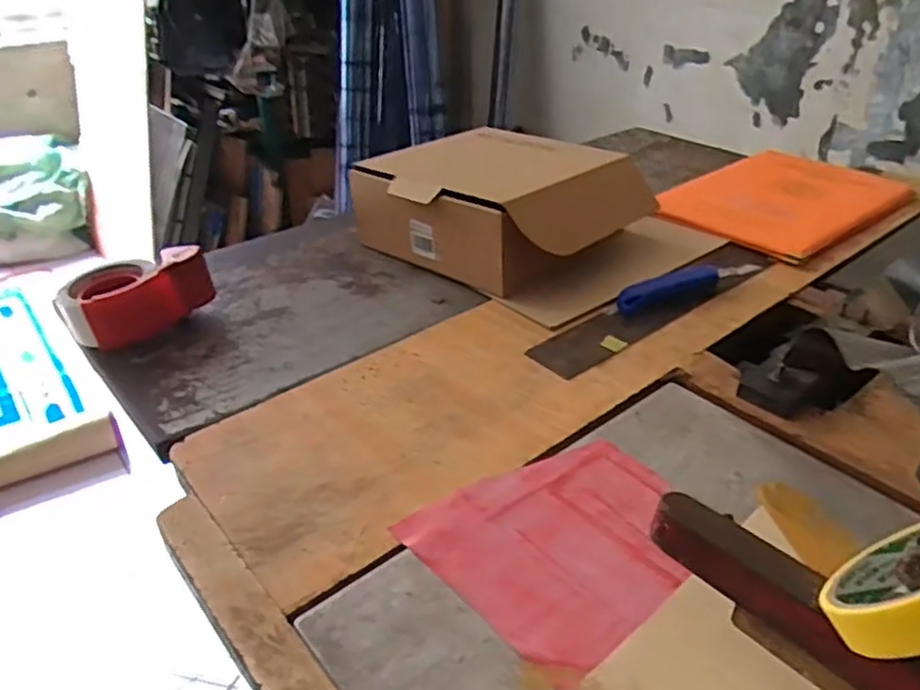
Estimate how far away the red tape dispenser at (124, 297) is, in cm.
74.5
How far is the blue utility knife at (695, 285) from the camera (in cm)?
79.0
